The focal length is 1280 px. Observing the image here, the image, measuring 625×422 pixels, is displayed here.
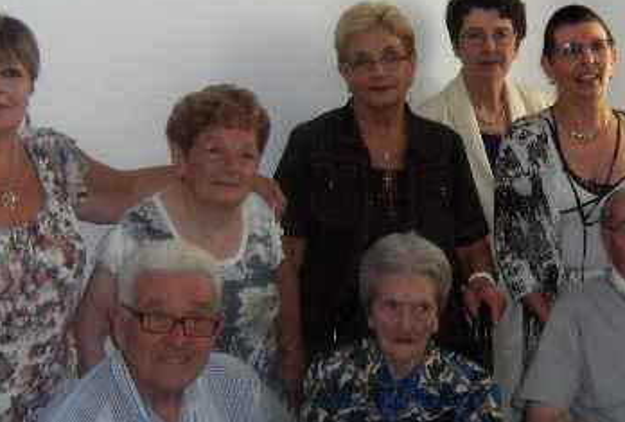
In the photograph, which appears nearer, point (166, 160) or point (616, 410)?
point (616, 410)

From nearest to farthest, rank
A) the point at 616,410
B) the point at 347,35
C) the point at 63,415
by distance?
1. the point at 63,415
2. the point at 616,410
3. the point at 347,35

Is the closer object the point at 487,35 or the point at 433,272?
the point at 433,272

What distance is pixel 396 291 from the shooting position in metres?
2.64

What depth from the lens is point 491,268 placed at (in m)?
3.33

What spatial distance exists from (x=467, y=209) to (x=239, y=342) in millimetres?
722

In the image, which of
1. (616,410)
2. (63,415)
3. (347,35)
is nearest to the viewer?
(63,415)

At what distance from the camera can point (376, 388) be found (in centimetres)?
264

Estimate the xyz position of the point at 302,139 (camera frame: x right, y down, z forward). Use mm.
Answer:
(-23, -179, 3219)

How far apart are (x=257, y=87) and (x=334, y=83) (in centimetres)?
33

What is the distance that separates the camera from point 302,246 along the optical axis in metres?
3.19

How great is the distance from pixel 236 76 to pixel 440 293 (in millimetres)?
1103

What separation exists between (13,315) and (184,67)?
100 cm

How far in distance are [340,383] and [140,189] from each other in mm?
694

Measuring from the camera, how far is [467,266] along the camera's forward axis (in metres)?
3.31

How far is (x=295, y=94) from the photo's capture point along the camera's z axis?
3.70 meters

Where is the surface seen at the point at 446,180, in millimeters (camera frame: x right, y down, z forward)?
(340, -78, 3237)

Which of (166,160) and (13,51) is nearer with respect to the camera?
(13,51)

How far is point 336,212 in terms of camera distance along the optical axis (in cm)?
316

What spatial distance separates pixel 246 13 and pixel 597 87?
38.8 inches

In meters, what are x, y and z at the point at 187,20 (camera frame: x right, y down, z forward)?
(-0.32, -0.49, 3.39)

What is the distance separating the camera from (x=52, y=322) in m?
2.69

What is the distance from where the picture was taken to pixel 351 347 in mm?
2713
